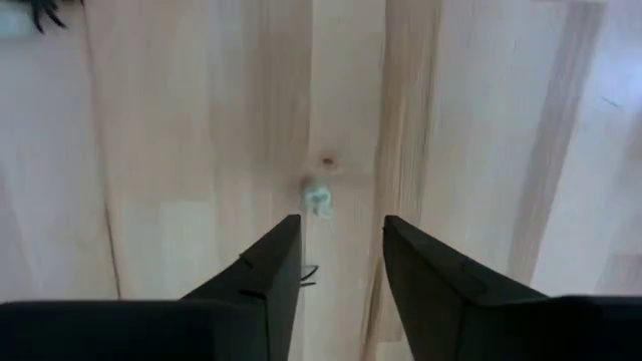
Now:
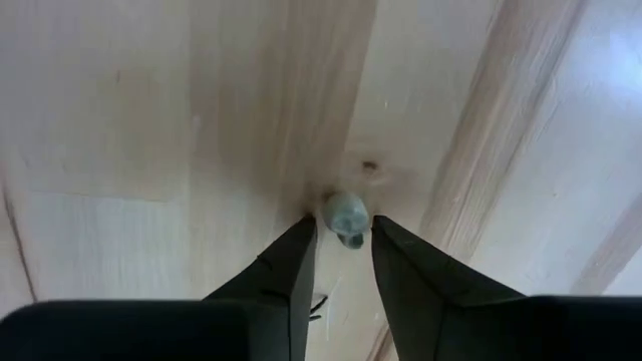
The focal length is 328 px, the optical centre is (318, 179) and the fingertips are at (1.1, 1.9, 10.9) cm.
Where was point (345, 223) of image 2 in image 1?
[314, 198]
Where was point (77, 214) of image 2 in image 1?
[147, 216]
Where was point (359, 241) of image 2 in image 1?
[330, 215]
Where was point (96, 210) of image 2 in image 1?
[159, 211]
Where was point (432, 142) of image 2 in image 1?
[366, 142]
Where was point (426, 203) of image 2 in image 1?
[373, 184]
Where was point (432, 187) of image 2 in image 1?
[374, 172]
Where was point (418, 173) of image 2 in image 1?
[363, 165]
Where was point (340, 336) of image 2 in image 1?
[334, 301]
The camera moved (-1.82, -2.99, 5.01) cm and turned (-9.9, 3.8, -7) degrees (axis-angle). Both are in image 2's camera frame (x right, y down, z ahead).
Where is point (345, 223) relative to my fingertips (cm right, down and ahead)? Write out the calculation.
Same point in image 1: (314, 198)
Lens distortion: small
Corrected for the turn = (314, 198) rotated by (9.9, -3.8, 7) degrees = (293, 139)
Disparity in y = 139 − 223 = -84 px
Pixels from centre = 139 − 179 = -40 px
Depth = (focal length × move down − pixels from centre × move ahead) / disparity = (328 × (-2.99) − (-40) × 5.01) / (-84) = (-980.72 − (-200.4)) / (-84) = -780.32 / (-84) = 9.3 cm
Right of the camera = (x − centre x) × depth / focal length = (345 − 318) × 9.3 / 328 = 0.8 cm
Down from the camera = (y − centre y) × depth / focal length = (223 − 179) × 9.3 / 328 = 1.2 cm
Offset = (right, down, depth) − fingertips = (0.8, 1.2, 9.3) − (1.1, 1.9, 10.9) = (-0.3, -0.7, -1.6) cm
Between the fingers? maybe
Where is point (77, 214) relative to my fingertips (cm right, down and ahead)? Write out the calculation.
Same point in image 1: (147, 216)
Lens distortion: small
Corrected for the turn = (147, 216) rotated by (9.9, -3.8, 7) degrees = (118, 136)
Disparity in y = 136 − 214 = -78 px
Pixels from centre = 136 − 179 = -43 px
Depth = (focal length × move down − pixels from centre × move ahead) / disparity = (328 × (-2.99) − (-43) × 5.01) / (-78) = (-980.72 − (-215.43)) / (-78) = -765.29 / (-78) = 9.8 cm
Right of the camera = (x − centre x) × depth / focal length = (77 − 318) × 9.8 / 328 = -7.2 cm
Down from the camera = (y − centre y) × depth / focal length = (214 − 179) × 9.8 / 328 = 1.0 cm
Offset = (right, down, depth) − fingertips = (-7.2, 1.0, 9.8) − (1.1, 1.9, 10.9) = (-8.3, -0.9, -1.1) cm
Between the fingers? no
